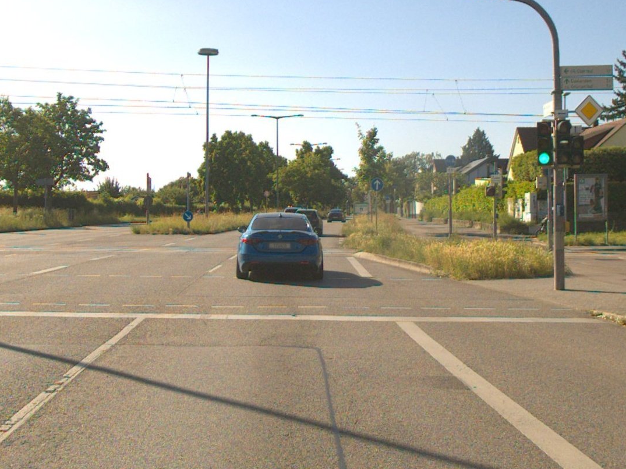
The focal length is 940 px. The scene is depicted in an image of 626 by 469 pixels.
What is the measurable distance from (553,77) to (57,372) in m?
12.6

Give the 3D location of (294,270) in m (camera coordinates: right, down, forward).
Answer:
(-0.39, 0.70, 19.32)

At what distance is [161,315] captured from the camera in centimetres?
1301

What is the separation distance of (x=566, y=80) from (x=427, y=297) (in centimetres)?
516

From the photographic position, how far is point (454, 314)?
549 inches

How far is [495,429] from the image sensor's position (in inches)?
258

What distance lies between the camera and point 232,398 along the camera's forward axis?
7.44 meters

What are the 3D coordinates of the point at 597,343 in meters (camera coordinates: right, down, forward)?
(3.33, 1.21, 11.12)

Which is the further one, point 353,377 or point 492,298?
point 492,298

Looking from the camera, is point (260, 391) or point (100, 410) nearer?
point (100, 410)

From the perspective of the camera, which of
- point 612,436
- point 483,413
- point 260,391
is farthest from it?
point 260,391

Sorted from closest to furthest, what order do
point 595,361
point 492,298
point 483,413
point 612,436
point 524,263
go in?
point 612,436 < point 483,413 < point 595,361 < point 492,298 < point 524,263

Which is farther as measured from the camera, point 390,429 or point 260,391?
point 260,391

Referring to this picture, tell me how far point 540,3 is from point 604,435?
12.9m

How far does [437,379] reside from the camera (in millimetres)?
8443

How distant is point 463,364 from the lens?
9360 millimetres

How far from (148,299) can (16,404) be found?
8.21 m

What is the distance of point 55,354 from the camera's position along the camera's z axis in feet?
30.8

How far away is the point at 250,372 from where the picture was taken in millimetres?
8563

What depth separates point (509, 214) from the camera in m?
51.7

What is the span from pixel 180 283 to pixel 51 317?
5.83 m

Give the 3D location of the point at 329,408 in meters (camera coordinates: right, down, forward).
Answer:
(0.13, 1.25, 7.13)

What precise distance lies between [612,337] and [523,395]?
4.20m
